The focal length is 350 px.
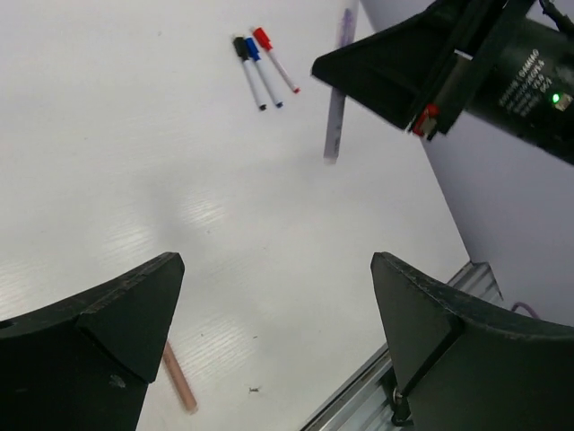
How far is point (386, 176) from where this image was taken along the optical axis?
61.7 centimetres

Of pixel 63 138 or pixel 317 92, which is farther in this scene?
pixel 317 92

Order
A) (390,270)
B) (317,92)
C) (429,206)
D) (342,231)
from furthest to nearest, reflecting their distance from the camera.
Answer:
(429,206)
(317,92)
(342,231)
(390,270)

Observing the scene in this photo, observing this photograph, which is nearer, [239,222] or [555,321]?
[239,222]

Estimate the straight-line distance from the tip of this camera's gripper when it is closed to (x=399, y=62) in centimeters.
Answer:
14.7

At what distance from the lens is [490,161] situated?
67.0cm

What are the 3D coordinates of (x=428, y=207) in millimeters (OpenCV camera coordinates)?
(266, -24, 672)

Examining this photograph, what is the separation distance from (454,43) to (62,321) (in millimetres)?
211

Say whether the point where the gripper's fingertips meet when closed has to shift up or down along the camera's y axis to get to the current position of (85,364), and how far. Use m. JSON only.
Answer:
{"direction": "down", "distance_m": 0.017}

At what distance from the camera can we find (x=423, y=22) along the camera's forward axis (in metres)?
0.195

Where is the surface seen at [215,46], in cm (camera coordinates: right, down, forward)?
(-9.9, -23.4, 46.8)

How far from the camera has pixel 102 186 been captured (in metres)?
0.351

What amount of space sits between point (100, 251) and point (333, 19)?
1.827ft

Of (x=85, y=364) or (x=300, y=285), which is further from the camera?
(x=300, y=285)

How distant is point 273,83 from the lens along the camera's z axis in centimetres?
51.3

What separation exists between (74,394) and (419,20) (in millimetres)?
226

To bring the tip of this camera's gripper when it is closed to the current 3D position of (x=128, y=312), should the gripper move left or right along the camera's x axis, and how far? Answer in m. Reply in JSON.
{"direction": "left", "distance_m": 0.041}

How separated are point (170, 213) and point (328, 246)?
226 mm

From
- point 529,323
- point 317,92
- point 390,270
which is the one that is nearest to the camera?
point 529,323

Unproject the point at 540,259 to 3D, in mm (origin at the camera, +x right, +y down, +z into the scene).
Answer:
(478, 73, 661)

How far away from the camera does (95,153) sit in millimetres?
354

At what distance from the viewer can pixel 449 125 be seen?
198 millimetres

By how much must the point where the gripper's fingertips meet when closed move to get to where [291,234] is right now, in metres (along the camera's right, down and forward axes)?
(0.008, 0.003, 0.322)

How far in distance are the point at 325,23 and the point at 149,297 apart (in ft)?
2.068

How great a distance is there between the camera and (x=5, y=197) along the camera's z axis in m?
0.304

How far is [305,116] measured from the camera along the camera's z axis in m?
0.536

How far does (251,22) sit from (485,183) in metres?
0.524
